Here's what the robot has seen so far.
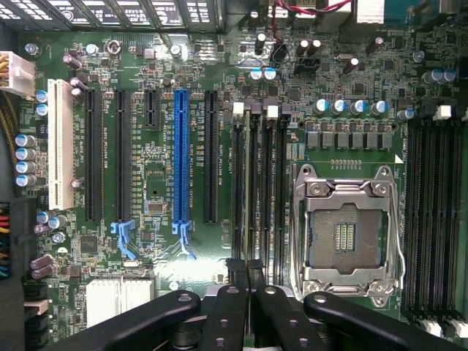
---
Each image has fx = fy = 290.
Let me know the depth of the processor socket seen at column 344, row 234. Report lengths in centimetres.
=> 20.4
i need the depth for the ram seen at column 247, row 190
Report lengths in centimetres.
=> 20.3
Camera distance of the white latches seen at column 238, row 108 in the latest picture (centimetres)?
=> 18.4
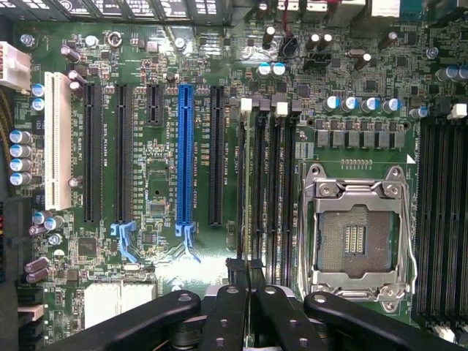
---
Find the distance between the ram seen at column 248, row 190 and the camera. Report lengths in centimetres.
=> 19.3
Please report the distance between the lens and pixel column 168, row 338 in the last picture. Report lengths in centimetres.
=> 9.3
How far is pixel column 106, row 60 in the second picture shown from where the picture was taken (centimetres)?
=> 19.0
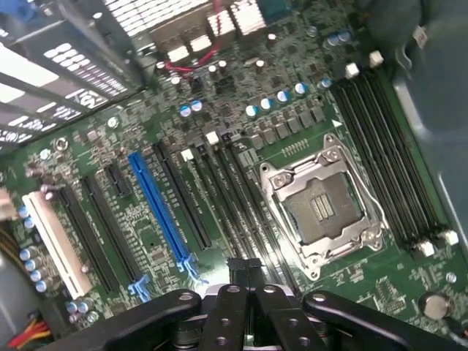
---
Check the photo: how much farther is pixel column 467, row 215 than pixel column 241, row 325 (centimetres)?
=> 13.8
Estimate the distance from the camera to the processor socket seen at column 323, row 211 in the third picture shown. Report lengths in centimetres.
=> 22.9
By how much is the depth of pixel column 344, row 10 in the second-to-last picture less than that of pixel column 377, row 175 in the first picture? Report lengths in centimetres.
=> 3.1
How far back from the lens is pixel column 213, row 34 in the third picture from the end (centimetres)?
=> 20.1
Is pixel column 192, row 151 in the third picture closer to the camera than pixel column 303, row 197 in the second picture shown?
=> nope
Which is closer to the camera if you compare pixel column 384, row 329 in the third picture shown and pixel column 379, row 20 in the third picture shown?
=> pixel column 384, row 329 in the third picture shown
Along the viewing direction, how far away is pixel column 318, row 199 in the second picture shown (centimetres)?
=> 19.1
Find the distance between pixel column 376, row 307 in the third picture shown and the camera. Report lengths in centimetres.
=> 23.6
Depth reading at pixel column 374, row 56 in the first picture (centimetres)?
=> 20.3
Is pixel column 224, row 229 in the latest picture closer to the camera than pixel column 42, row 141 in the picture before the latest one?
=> nope
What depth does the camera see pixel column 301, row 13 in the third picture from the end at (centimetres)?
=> 18.5
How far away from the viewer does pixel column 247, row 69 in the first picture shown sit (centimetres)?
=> 20.2
